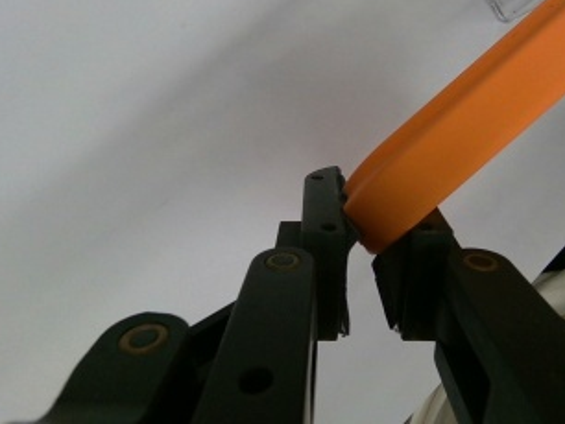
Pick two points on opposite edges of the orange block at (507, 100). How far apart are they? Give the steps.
Actual size: about 1.8 cm
Edges: (475, 64), (529, 124)
Size in pixels = sqrt((529 - 475)^2 + (124 - 64)^2) = 81 px
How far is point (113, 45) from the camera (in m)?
0.196
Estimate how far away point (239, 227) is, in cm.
21.9
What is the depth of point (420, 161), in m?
0.084
